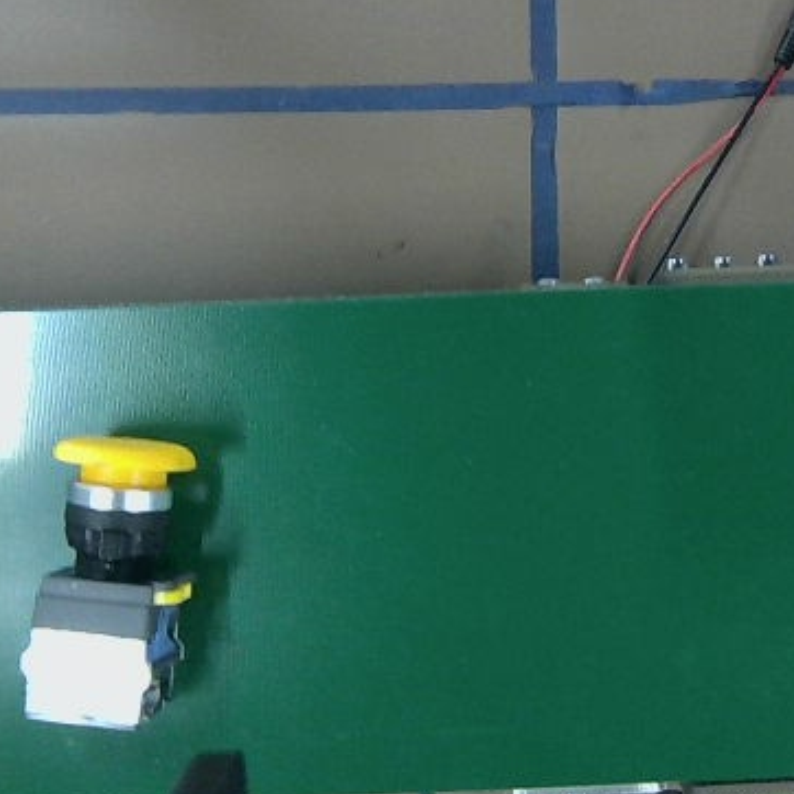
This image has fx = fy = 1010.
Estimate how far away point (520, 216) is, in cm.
38.6
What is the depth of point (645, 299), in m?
0.316
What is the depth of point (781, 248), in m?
0.385
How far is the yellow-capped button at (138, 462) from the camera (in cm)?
29.4
